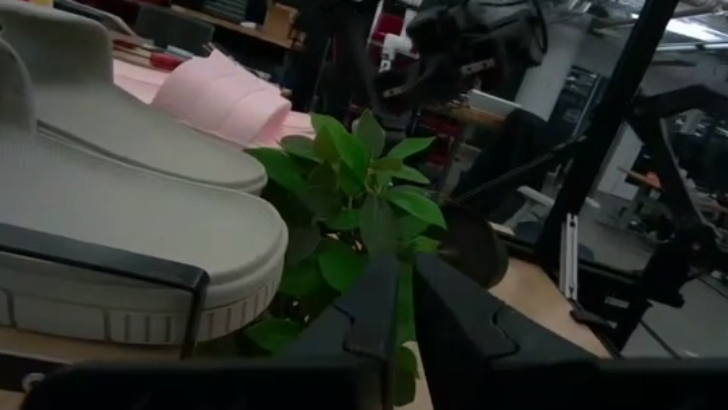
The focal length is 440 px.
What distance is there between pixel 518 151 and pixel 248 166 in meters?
2.035

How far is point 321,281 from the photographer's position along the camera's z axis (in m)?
0.262

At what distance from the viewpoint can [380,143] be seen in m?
0.309

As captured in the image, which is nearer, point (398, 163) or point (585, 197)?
point (398, 163)

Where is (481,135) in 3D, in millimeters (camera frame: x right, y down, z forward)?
(639, -377, 2358)

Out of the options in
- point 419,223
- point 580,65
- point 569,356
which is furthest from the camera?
point 580,65

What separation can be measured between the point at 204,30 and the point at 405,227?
2.992 meters

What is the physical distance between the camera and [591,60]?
15.218 feet

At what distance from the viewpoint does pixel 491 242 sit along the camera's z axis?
535 millimetres

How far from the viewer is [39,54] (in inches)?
10.43

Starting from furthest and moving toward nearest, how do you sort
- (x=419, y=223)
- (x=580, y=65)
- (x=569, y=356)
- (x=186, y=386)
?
(x=580, y=65)
(x=419, y=223)
(x=569, y=356)
(x=186, y=386)

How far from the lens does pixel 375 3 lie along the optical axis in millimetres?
747

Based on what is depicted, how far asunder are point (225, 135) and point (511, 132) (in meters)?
2.011

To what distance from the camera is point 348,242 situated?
0.903ft

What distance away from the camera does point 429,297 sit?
0.088 m

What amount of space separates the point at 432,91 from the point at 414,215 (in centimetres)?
32.3

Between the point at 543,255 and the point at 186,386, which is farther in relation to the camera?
the point at 543,255

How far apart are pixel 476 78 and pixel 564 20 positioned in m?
4.893

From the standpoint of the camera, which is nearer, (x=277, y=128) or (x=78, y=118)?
(x=78, y=118)

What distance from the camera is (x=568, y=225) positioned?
75.3 centimetres

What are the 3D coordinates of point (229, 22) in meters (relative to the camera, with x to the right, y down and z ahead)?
(-1.503, -2.046, 4.836)

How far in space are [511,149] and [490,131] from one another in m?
0.223

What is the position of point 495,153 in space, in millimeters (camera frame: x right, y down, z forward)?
(657, -260, 2176)
